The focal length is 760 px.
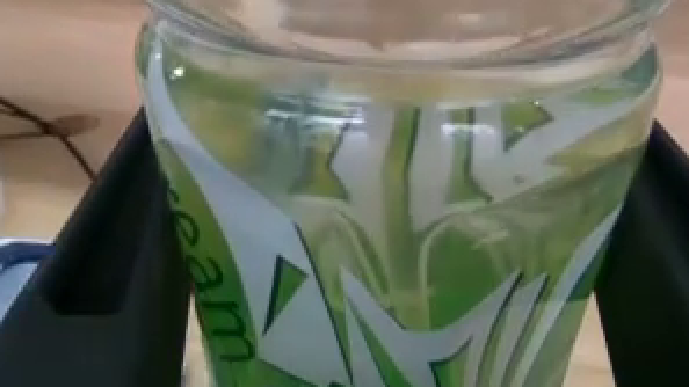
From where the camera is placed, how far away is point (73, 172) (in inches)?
21.94

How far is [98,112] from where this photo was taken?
2.152 feet

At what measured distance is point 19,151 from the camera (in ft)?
1.949

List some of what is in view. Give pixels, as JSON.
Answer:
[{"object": "bottle", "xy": [402, 47]}]

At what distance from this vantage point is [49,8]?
0.626 m

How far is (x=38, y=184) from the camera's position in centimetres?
54.6

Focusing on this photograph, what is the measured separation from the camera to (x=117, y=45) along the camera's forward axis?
62.5 centimetres

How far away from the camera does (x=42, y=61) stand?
0.655 metres

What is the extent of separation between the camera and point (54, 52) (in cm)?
64.6
